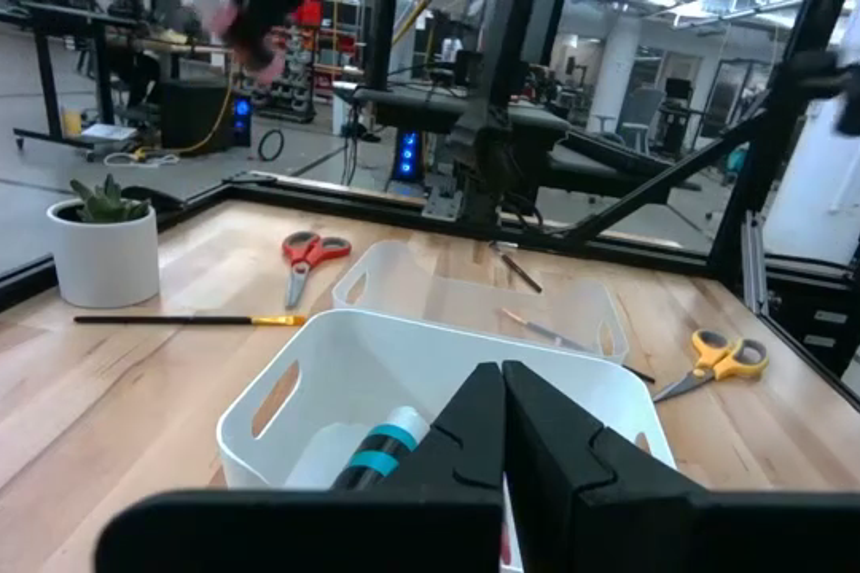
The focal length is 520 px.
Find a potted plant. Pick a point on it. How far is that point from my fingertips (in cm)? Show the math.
Where the fingertips would meet: at (503, 382), depth ≈ 11.0 cm
Potted plant: at (105, 223), depth ≈ 41.5 cm
Ahead = object depth - fingertip depth = 41.5 - 11.0 = 30.5 cm
Right of the fingertips ≈ -29.4 cm
Down from the fingertips ≈ -7.5 cm
Total distance = sqrt(ahead^2 + right^2 + down^2) = sqrt(30.5^2 + (-29.4)^2 + (-7.5)^2) = 43.0 cm
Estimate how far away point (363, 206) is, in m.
0.76
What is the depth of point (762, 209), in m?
0.71
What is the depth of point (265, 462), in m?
0.26
